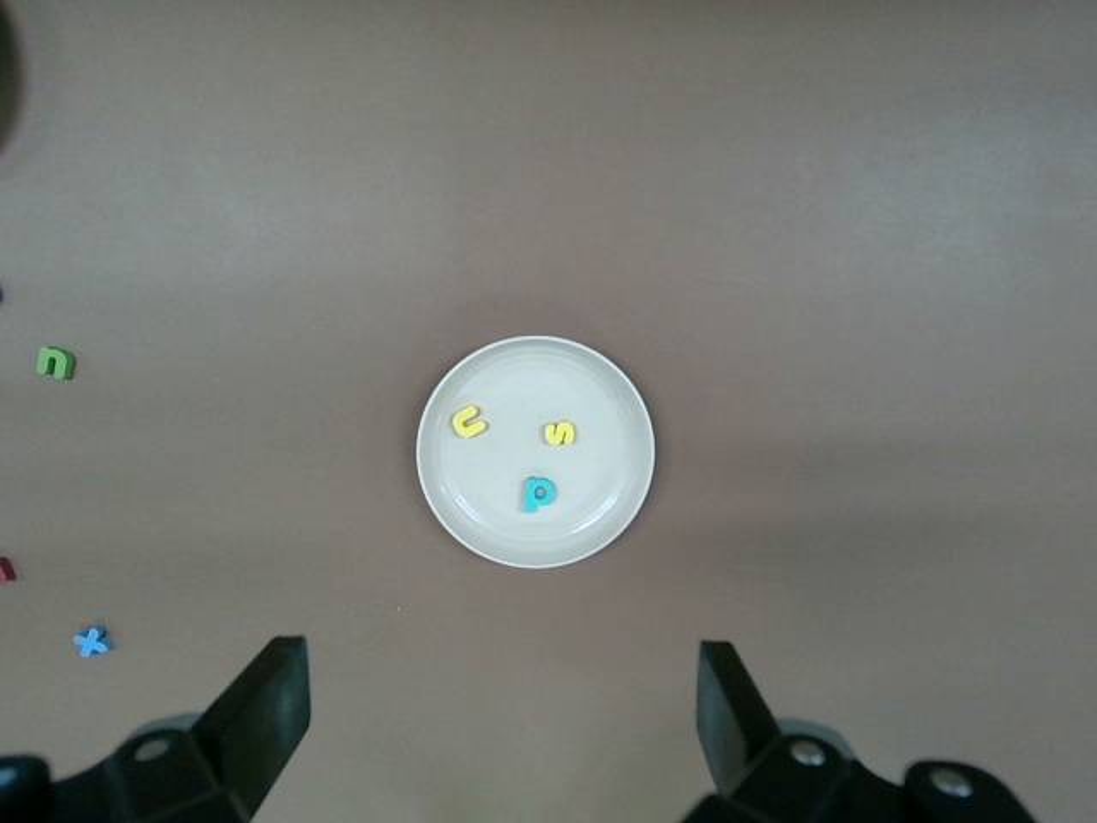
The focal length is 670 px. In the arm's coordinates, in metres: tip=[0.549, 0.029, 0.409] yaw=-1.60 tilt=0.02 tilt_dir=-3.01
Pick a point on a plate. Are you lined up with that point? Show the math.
Plate: at (535, 446)
Spot straight below the gripper: (533, 420)
Error right in the picture ≈ 0.002 m
Error up in the picture ≈ -0.023 m
Picture right, in the arm's axes = (cos(yaw), sin(yaw)) = (cos(-1.60), sin(-1.60)) = (-0.029, -1.000)
Picture up, in the arm's axes = (-sin(yaw), cos(yaw)) = (1.000, -0.029)
Move = error right × picture right + error up × picture up = 0.002 × (-0.029, -1.000) + (-0.023) × (1.000, -0.029) = (-0.023, -0.001) m
Target = tip + move = (0.549, 0.029) + (-0.023, -0.001) = (0.526, 0.028) m
Length of the move = √((-0.023)² + (-0.001)²) = 0.023 m
Lined up (within 0.02 m)? 0.023 ≥ 0.02, so no
